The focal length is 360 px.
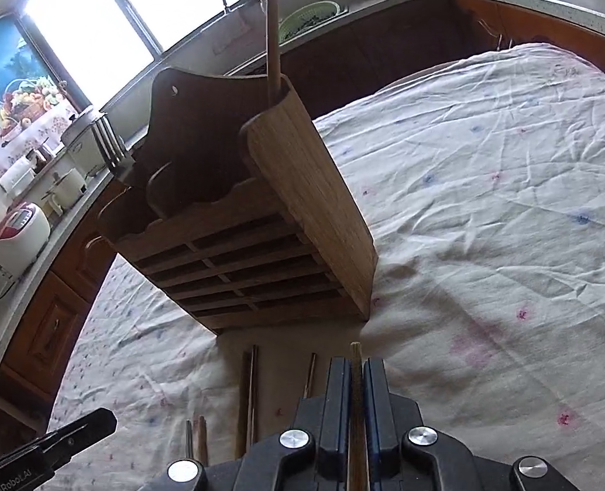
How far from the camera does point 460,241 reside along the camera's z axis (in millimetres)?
223

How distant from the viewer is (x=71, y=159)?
1720 mm

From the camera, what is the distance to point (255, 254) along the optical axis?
0.202m

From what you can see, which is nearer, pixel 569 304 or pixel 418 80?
pixel 569 304

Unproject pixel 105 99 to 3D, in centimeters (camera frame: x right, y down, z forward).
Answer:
(-138.3, -101.6, 207.8)

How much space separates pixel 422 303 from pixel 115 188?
146.3cm

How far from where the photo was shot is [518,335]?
0.519 ft

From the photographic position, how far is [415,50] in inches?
43.96

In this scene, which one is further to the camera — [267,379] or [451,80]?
[451,80]

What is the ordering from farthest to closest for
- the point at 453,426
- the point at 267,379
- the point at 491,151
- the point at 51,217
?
1. the point at 51,217
2. the point at 491,151
3. the point at 267,379
4. the point at 453,426

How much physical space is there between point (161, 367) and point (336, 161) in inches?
10.93

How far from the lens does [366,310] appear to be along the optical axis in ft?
0.729

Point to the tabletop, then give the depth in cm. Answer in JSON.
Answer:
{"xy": [549, 235], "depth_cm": 18.5}

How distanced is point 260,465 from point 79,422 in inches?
7.55

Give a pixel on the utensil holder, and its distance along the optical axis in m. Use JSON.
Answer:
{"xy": [250, 247], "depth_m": 0.198}

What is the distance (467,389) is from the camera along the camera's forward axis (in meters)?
0.156

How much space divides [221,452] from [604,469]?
0.221 metres

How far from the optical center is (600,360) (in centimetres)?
12.3

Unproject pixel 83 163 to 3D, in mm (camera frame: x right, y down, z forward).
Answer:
(-1114, -425, 1544)
